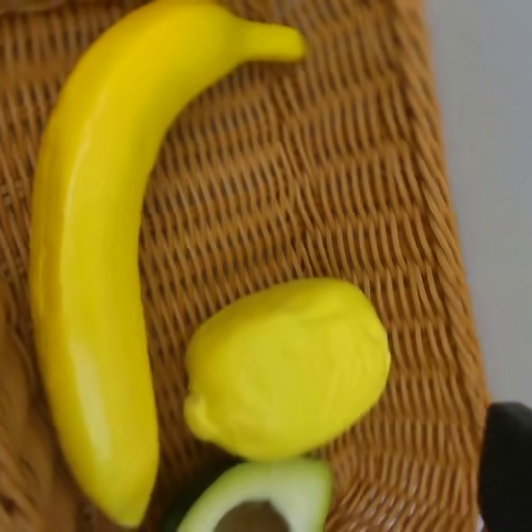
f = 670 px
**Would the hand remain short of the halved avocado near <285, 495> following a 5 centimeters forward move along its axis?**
yes

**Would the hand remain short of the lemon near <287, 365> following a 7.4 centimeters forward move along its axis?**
yes

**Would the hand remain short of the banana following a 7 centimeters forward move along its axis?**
yes

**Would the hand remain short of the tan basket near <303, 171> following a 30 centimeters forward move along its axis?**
no

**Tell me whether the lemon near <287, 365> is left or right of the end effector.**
Compared with the jaws, the lemon near <287, 365> is off to the right.

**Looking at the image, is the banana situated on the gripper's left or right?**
Horizontally, the banana is offset from the gripper to the left.

